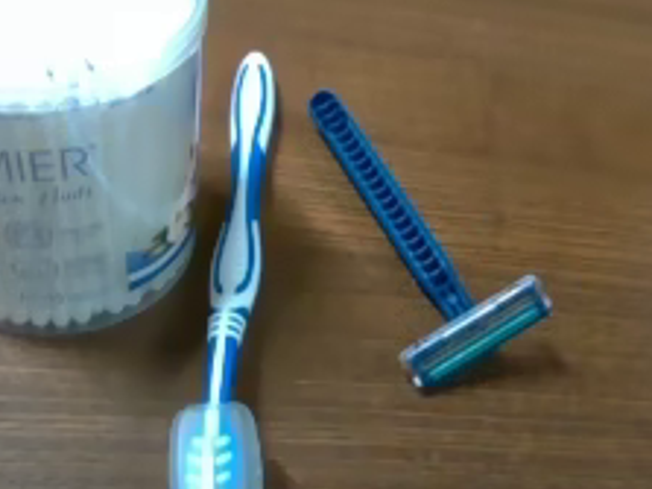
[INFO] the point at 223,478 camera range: 211 mm.
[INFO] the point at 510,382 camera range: 265 mm.
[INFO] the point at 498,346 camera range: 273 mm.
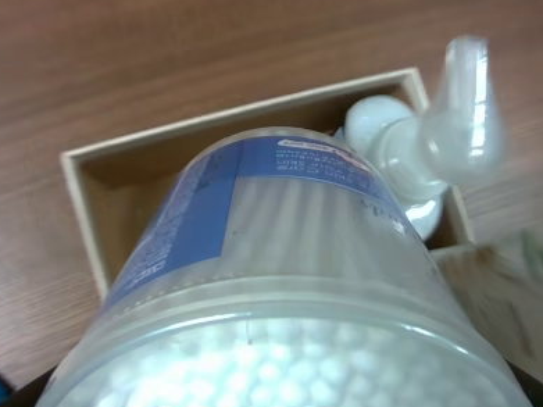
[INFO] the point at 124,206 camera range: 308 mm.
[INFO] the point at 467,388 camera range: 65 mm.
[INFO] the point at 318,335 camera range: 63 mm.
